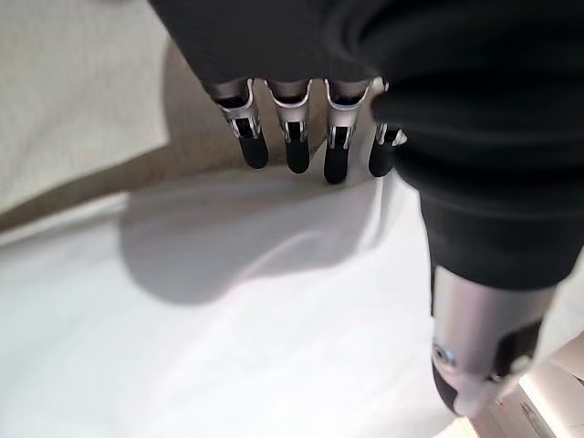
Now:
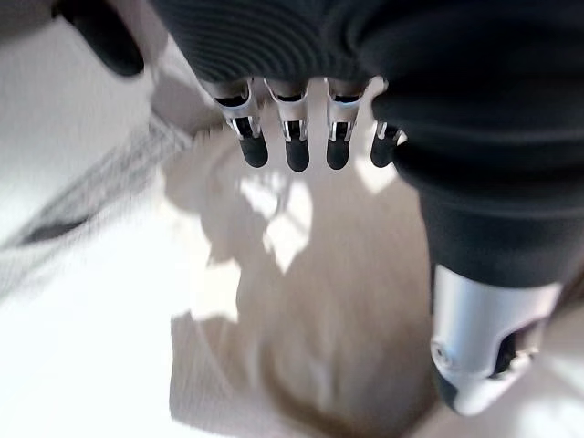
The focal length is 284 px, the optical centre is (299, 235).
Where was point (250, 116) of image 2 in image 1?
on the gripper
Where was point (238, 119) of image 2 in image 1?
on the gripper
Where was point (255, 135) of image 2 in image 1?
on the gripper
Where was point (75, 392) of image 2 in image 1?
out of view
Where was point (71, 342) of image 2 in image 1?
out of view
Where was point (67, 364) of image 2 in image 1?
out of view
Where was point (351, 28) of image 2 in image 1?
on the gripper
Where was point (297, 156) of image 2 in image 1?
on the gripper
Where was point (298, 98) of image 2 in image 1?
on the gripper
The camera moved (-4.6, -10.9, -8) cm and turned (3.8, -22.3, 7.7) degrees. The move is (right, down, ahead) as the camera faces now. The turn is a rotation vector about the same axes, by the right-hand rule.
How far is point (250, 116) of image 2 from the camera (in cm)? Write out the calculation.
Match in image 1: it moves with the camera, so can't triangulate
Estimated depth: about 13.3 cm
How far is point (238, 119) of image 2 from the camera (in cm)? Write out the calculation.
Match in image 1: it moves with the camera, so can't triangulate
Estimated depth: about 13.1 cm
